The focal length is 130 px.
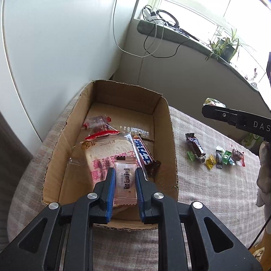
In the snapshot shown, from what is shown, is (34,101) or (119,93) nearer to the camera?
(34,101)

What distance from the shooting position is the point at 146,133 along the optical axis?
27.6 cm

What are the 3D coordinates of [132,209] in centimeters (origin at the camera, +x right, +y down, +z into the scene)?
(-0.2, 11.9, 18.0)

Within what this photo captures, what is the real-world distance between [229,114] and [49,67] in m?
0.275

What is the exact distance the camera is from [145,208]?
0.237 feet

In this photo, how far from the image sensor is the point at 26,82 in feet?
0.395

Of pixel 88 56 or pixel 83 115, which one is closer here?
pixel 83 115

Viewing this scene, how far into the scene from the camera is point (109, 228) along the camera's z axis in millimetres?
110

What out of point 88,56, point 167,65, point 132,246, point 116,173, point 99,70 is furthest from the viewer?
point 167,65

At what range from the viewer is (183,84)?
2.152 ft

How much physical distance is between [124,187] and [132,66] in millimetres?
687

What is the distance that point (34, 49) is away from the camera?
104mm

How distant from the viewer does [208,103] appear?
0.162 meters

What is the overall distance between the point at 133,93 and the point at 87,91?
103mm

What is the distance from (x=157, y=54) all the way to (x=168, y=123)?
20.23 inches

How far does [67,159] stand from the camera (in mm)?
189

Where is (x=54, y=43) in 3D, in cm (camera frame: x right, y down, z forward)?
(-12.9, -15.6, 13.9)
